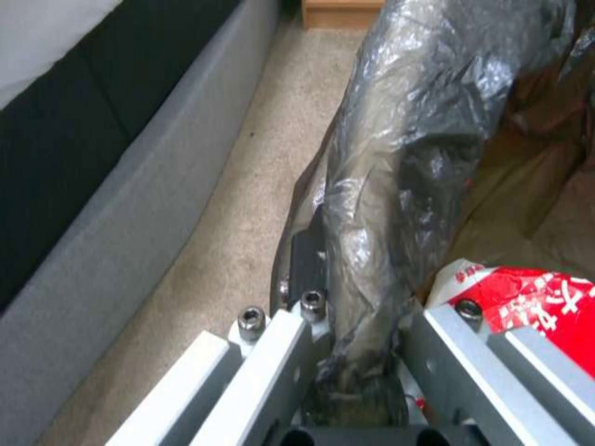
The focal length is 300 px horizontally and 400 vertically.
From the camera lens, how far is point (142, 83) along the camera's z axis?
45.9 centimetres

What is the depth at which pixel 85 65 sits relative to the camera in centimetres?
37.1

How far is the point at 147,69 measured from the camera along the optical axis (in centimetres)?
46.1

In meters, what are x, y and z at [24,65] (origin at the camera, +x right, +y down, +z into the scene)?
(-0.279, -0.123, 0.307)

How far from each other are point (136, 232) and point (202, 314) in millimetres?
147

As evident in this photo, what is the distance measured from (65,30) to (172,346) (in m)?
0.356

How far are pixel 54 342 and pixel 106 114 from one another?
0.244 meters

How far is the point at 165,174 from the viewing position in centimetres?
50.9

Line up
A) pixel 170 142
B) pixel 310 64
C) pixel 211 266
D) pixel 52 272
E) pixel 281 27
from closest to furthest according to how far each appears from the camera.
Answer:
pixel 52 272 → pixel 170 142 → pixel 211 266 → pixel 310 64 → pixel 281 27

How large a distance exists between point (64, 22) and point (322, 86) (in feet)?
1.960

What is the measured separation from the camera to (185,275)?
562 millimetres

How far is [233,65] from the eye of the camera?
67.0cm

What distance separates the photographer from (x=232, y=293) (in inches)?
21.08

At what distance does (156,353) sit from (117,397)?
0.070 m

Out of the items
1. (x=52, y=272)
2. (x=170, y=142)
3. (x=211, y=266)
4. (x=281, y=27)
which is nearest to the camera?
(x=52, y=272)

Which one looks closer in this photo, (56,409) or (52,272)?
(52,272)

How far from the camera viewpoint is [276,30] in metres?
0.998

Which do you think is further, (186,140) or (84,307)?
(186,140)

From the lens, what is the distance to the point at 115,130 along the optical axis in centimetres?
42.7

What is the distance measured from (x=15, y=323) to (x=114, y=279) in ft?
0.411

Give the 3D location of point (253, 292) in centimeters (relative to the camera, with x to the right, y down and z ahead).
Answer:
(-7.5, 8.8, 53.2)

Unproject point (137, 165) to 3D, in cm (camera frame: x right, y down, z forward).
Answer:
(-24.0, -6.8, 45.4)

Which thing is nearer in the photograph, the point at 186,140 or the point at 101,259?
the point at 101,259
